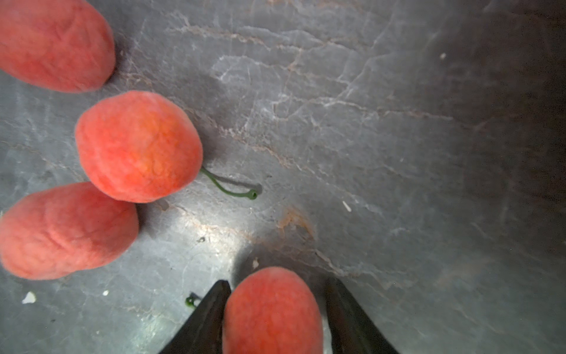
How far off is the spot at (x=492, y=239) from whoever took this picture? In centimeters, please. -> 8.5 cm from the camera.
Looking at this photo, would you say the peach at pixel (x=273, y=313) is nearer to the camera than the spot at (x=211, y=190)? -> Yes.
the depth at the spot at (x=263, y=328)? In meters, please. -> About 0.068 m.
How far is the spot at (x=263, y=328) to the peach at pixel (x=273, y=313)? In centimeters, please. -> Somewhere around 0.5 cm.
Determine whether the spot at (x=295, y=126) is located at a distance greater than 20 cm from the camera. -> No.
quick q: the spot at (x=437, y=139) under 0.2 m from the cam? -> Yes.
